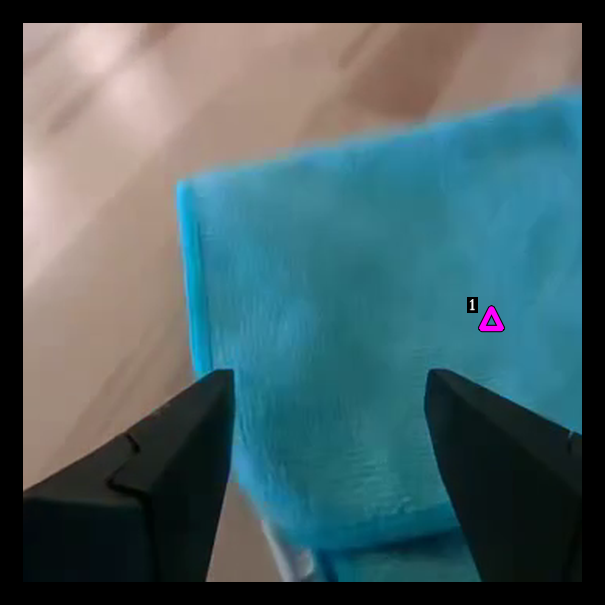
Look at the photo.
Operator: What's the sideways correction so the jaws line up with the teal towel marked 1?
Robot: Should be 5.0 cm to the right.
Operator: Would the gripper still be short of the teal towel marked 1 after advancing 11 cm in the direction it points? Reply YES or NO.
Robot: NO
